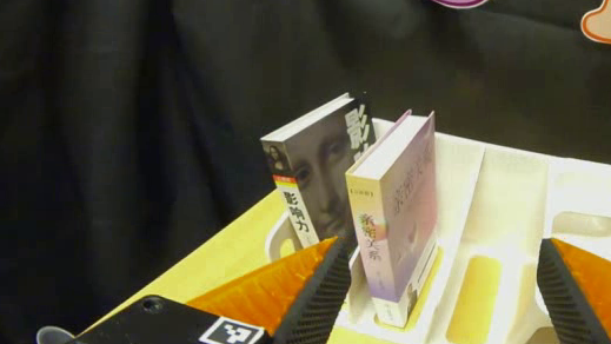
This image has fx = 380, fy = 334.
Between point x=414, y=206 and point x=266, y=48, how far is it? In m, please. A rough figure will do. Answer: The straight-line distance between point x=266, y=48 and point x=414, y=206 is 0.43 meters.
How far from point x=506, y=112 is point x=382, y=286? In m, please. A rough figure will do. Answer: Taking depth into account, point x=382, y=286 and point x=506, y=112 are 0.41 meters apart.
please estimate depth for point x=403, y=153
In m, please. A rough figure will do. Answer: Point x=403, y=153 appears at a camera distance of 0.32 meters.
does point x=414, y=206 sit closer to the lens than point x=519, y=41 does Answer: yes
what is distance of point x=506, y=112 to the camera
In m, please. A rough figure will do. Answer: The picture puts point x=506, y=112 at a depth of 0.56 meters.
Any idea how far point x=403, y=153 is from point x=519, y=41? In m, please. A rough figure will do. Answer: The segment joining point x=403, y=153 and point x=519, y=41 has a length of 0.33 meters.
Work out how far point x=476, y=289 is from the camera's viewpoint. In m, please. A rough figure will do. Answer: From the lens, point x=476, y=289 is about 0.44 meters away.
